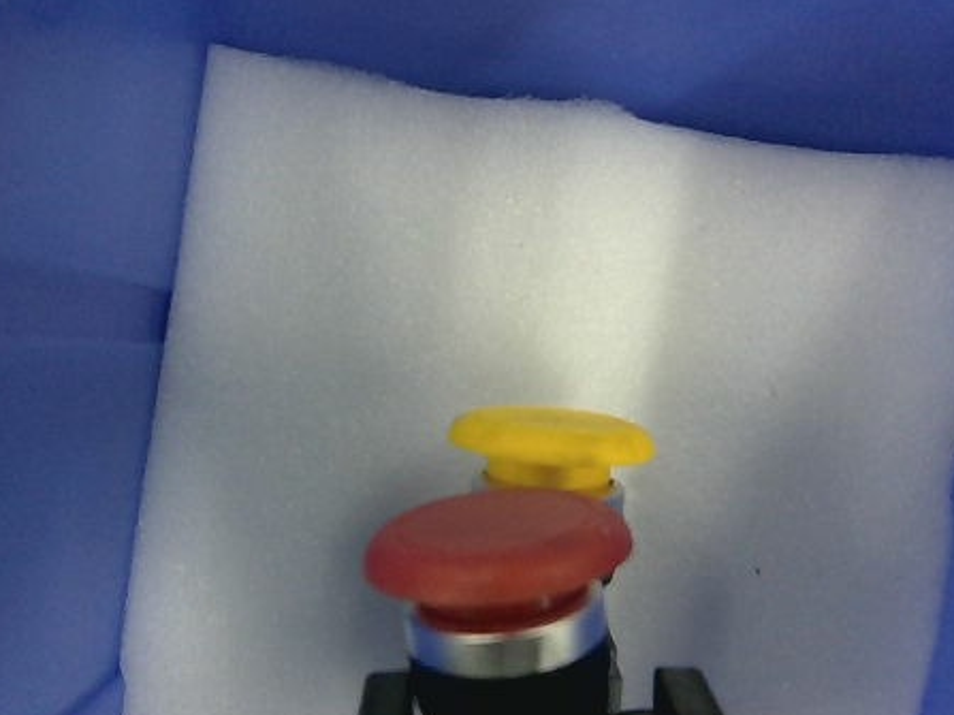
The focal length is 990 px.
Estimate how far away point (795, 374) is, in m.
0.21
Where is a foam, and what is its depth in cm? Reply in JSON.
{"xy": [733, 331], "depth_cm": 21.2}
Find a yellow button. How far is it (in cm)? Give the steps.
Location: (553, 438)
Edges: (448, 436), (645, 463)
Size in the image = sqrt((645 - 448)^2 + (463 - 436)^2) = 199 px
True size ≈ 3.6 cm
Depth = focal length * true size / size in the image = 990 * 3.6 / 199 = 17.9 cm
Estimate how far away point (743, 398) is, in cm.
21.2
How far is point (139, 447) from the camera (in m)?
0.21
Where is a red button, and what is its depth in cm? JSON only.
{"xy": [498, 545], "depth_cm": 14.6}
